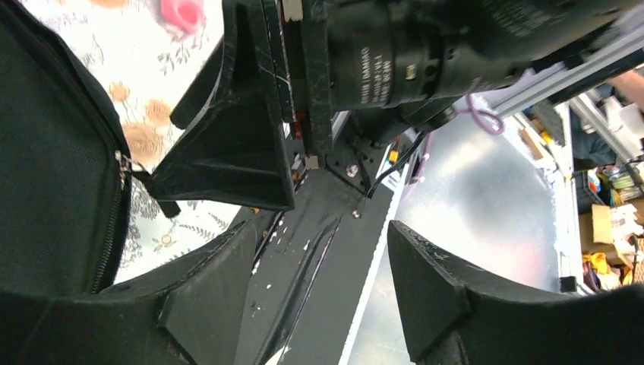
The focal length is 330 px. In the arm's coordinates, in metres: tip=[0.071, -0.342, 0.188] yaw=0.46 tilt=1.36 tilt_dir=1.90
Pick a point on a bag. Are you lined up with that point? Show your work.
Bag: pixel (52, 175)
Going straight down, the gripper lands at: (216, 281)
Gap right in the image: about -0.115 m
Gap up in the image: about 0.029 m
Image right, in the arm's axes = (cos(yaw), sin(yaw)) = (cos(0.46), sin(0.46)) = (0.896, 0.444)
Image up, in the arm's axes = (-sin(yaw), cos(yaw)) = (-0.444, 0.896)
Move = gap right * image right + gap up * image up = -0.115 * (0.896, 0.444) + 0.029 * (-0.444, 0.896) = (-0.116, -0.025) m
Target = tip + move = (0.071, -0.342) + (-0.116, -0.025) = (-0.045, -0.367) m
Distance to move = sqrt((-0.116)^2 + (-0.025)^2) = 0.119 m
Lined up (within 0.02 m)? 0.119 >= 0.02, so no
